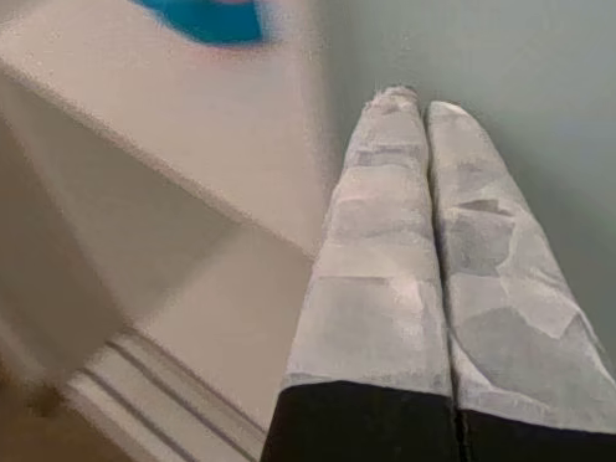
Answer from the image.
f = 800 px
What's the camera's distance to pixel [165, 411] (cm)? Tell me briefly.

Somewhere near 95.3 centimeters.

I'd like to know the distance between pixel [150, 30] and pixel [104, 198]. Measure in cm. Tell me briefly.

I'd say 27.7 centimeters.

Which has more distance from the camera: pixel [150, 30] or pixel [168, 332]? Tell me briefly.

Pixel [168, 332] sits farther back.

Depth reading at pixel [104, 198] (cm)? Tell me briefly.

Approximately 84.7 centimeters.

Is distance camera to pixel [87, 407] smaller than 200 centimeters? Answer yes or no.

Yes.

